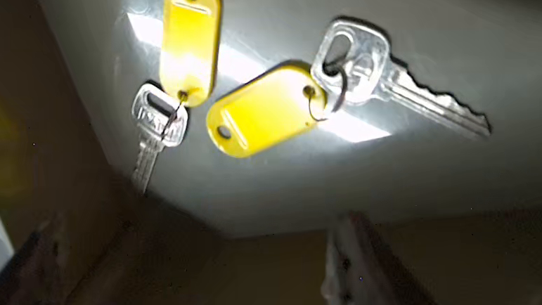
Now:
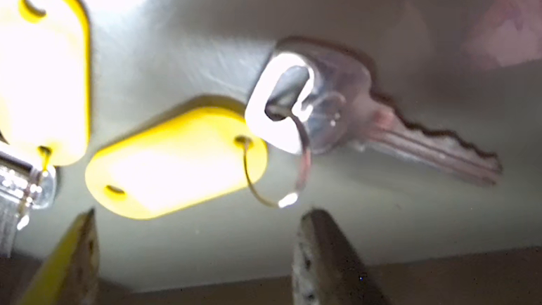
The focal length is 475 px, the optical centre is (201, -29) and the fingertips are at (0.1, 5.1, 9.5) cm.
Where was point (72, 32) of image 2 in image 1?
[211, 11]
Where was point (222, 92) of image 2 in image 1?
[298, 57]
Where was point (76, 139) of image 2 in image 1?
[203, 87]
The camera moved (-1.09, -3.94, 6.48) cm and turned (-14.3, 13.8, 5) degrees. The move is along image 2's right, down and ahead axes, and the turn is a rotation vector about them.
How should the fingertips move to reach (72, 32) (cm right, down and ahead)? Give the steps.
Same point in image 1: (211, 11)
Lens distortion: small
With the camera's turn undone = (211, 11) rotated by (14.3, -13.8, -5) degrees = (92, -105)
Shift in y = -105 − 32 = -137 px
Pixels from centre = -105 − (-29) = -76 px
Depth = (focal length × move down − pixels from centre × move ahead) / shift = (475 × (-3.94) − (-76) × 6.48) / (-137) = (-1871.5 − (-492.48)) / (-137) = -1379.02 / (-137) = 10.1 cm
Right of the camera = (x − centre x) × depth / focal length = (72 − 201) × 10.1 / 475 = -2.7 cm
Down from the camera = (y − centre y) × depth / focal length = (32 − (-29)) × 10.1 / 475 = 1.3 cm
Offset = (right, down, depth) − fingertips = (-2.7, 1.3, 10.1) − (0.1, 5.1, 9.5) = (-2.8, -3.8, 0.6) cm
If I closed now, would that point be between the fingertips? no
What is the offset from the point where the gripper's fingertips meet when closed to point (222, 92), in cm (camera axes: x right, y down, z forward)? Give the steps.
Same point in image 1: (298, 57)
Lens distortion: small
With the camera's turn undone = (298, 57) rotated by (14.3, -13.8, -5) degrees = (183, -67)
Shift in y = -67 − 92 = -159 px
Pixels from centre = -67 − (-29) = -38 px
Depth = (focal length × move down − pixels from centre × move ahead) / shift = (475 × (-3.94) − (-38) × 6.48) / (-159) = (-1871.5 − (-246.24)) / (-159) = -1625.26 / (-159) = 10.2 cm
Right of the camera ≈ 0.5 cm
Down from the camera ≈ 2.4 cm
Offset = (right, down, depth) − fingertips = (0.5, 2.4, 10.2) − (0.1, 5.1, 9.5) = (0.4, -2.7, 0.7) cm
If I closed now, would that point be between the fingertips? no
